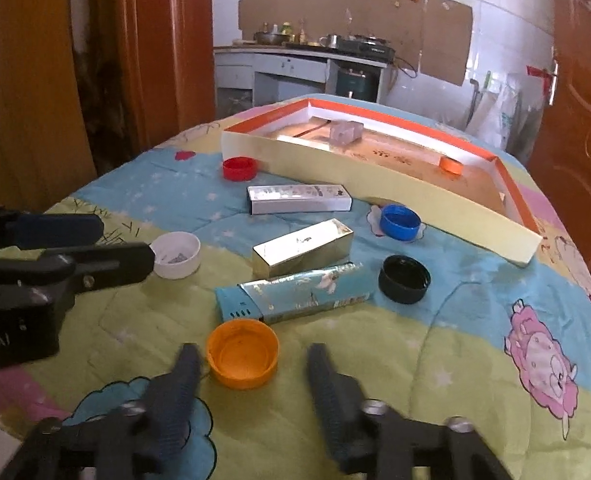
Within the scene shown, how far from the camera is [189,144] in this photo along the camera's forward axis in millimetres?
308

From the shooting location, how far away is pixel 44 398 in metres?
0.08

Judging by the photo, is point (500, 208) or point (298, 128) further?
point (298, 128)

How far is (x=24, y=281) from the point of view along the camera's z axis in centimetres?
6.1

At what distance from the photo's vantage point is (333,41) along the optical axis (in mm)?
1789

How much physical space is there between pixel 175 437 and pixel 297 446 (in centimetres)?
4.9

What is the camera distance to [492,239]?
0.659 feet

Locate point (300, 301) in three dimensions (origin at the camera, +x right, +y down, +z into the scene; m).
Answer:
(0.003, 0.029, 0.138)

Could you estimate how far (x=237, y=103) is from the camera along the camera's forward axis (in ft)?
6.55

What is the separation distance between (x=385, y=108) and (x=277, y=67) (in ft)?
4.36

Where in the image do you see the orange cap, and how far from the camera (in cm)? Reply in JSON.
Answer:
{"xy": [243, 352], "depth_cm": 11.8}

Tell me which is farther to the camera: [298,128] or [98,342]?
[298,128]

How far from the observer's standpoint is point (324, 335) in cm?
13.3

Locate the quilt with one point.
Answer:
(361, 374)

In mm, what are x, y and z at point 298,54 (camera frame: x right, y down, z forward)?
(58, -1148, 1569)

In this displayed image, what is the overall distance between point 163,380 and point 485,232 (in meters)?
0.23

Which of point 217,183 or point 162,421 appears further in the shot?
point 217,183

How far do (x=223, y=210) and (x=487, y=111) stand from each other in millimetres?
1570

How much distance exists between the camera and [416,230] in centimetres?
19.6
